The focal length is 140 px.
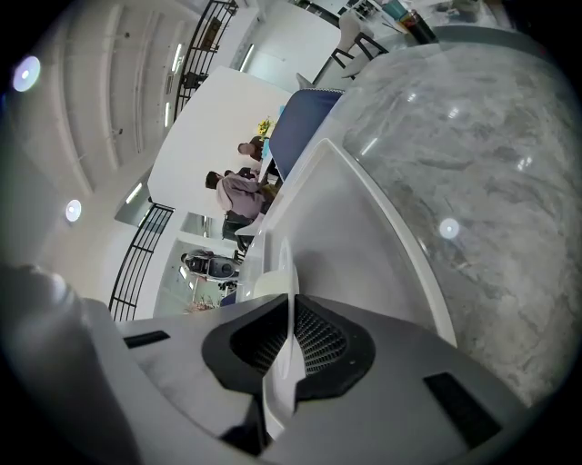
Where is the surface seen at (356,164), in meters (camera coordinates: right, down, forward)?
(0.066, -0.068, 0.130)

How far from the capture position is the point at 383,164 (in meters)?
0.124

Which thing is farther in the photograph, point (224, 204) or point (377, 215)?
point (224, 204)

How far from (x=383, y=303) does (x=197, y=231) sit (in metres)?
5.489

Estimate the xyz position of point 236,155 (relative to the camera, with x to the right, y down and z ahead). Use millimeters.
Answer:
(-1157, -1497, 2505)

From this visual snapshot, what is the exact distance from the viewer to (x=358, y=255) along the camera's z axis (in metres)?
0.112

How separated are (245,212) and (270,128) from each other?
0.878 meters

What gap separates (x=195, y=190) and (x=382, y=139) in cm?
413.8

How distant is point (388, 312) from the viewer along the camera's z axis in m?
0.074

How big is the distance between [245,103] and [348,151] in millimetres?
2740

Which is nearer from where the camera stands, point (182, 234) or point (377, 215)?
point (377, 215)

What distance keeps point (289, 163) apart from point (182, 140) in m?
3.231

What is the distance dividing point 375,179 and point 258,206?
1.307 meters

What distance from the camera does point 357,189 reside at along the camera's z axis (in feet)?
0.434

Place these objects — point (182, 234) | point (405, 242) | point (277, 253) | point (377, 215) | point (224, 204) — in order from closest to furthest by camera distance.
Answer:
1. point (405, 242)
2. point (377, 215)
3. point (277, 253)
4. point (224, 204)
5. point (182, 234)

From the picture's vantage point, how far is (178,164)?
8.233 ft

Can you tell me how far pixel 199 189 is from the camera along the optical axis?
3.103 meters

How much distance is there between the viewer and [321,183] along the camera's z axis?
200mm

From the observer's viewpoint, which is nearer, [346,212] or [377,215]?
[377,215]

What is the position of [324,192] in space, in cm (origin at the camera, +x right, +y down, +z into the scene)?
(4.3, -5.2, 18.8)

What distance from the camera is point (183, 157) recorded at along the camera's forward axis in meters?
2.393

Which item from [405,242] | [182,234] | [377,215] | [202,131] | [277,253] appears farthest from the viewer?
[182,234]

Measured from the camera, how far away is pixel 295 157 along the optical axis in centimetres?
47.7
